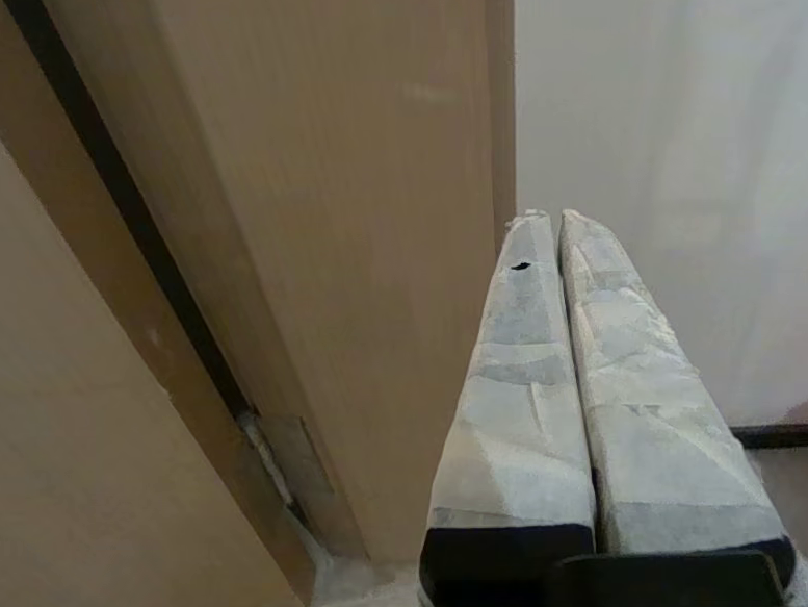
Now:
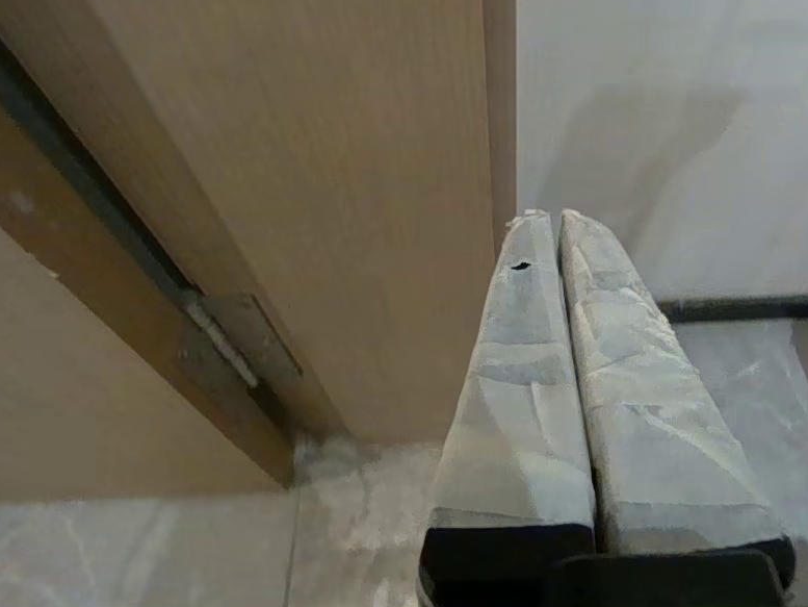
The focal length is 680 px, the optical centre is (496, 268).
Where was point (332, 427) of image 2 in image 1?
[353, 548]
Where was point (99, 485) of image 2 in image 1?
[137, 602]
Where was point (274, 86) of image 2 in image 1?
[343, 254]
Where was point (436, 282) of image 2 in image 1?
[453, 405]
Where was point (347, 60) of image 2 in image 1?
[397, 236]
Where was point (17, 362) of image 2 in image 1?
[110, 470]
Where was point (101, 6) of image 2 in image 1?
[234, 202]
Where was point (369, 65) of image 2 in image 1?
[412, 239]
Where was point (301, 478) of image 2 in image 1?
[321, 598]
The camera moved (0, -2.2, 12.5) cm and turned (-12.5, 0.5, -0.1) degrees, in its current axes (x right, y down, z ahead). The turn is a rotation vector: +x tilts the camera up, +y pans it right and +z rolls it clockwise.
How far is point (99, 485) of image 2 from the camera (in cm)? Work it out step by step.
In image 1: (137, 602)
Lens distortion: small
Corrected for the turn = (137, 602) rotated by (12.5, -0.5, 0.1) degrees = (157, 434)
Parallax in x = 157 - 99 = 58 px
Pixels from centre = 157 - 496 = -339 px
Depth = (focal length * move right - pixels from centre * move ahead) / parallax = (680 * 0 - (-339) * 12.5) / 58 = (0 - (-4237.5)) / 58 = 4237.5 / 58 = 73.1 cm
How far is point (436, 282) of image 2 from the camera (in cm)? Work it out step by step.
In image 1: (453, 405)
Lens distortion: small
Corrected for the turn = (453, 405) rotated by (12.5, -0.5, 0.1) degrees = (448, 255)
Parallax in y = 255 - 282 = -27 px
Pixels from centre = 255 - 268 = -13 px
Depth = (focal length * move down - pixels from centre * move ahead) / parallax = (680 * (-2.2) - (-13) * 12.5) / (-27) = (-1496 - (-162.5)) / (-27) = -1333.5 / (-27) = 49.4 cm
